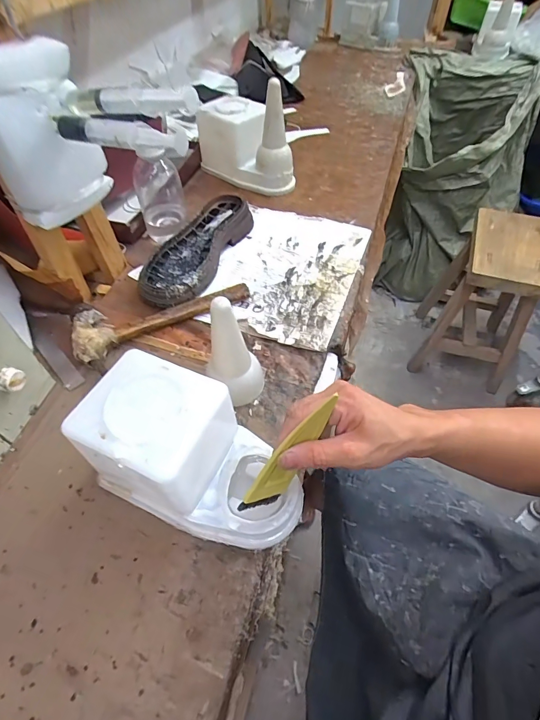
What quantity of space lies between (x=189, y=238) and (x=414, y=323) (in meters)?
1.079

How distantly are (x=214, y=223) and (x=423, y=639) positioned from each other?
63.0 cm

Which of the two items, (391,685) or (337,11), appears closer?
(391,685)

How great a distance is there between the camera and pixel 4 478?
15.69 inches

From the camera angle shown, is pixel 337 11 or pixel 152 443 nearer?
pixel 152 443

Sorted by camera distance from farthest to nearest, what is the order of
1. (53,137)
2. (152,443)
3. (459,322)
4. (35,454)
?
(459,322)
(35,454)
(53,137)
(152,443)

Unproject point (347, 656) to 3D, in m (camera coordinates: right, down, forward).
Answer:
(0.109, 0.416, 0.533)

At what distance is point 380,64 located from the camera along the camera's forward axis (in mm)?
1196

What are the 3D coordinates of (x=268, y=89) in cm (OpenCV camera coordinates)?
(-0.2, -45.2, 63.4)

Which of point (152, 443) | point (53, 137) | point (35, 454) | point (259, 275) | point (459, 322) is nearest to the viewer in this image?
point (152, 443)

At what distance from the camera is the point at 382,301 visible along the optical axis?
5.026ft

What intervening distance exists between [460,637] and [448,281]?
1142 millimetres

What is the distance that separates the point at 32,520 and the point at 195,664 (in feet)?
0.676

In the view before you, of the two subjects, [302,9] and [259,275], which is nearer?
[259,275]

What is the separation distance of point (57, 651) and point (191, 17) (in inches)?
56.55

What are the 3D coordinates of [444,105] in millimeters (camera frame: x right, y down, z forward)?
(554, -809, 1208)

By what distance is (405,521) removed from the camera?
51.6cm

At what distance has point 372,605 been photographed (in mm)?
481

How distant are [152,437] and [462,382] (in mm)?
1197

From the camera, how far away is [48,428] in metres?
0.434

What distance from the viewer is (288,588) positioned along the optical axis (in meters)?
0.928

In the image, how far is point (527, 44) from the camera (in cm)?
108.4

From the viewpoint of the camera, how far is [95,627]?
320 mm
